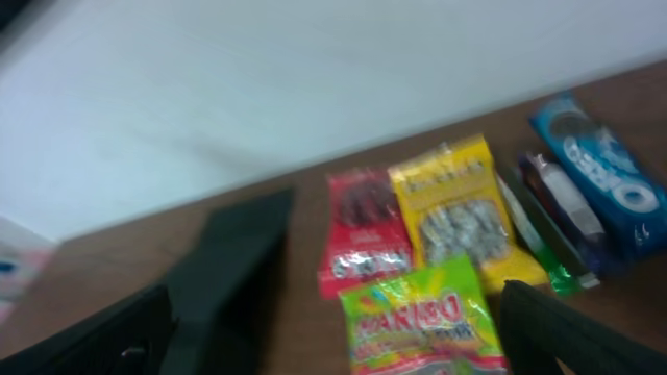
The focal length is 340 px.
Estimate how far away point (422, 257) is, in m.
0.337
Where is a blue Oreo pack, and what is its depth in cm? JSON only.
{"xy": [626, 198], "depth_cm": 26.8}
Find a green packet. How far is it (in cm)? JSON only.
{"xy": [420, 322], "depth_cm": 30.1}
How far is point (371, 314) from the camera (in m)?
0.329
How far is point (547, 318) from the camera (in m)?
0.074
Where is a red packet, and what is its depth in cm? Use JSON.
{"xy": [369, 249], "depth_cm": 36.7}
